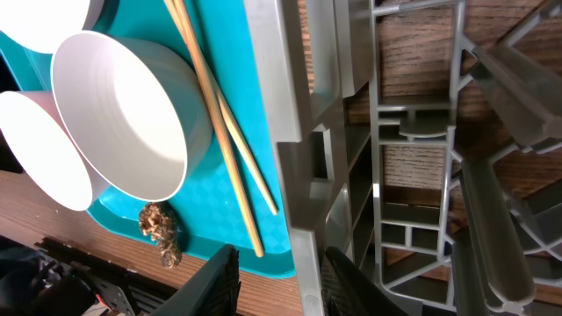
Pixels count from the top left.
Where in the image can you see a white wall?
No white wall in view, so I can't say.
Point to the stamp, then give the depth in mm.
The camera can't see the stamp from here.
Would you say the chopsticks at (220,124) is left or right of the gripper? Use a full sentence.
Relative to the end effector, the chopsticks at (220,124) falls on the left.
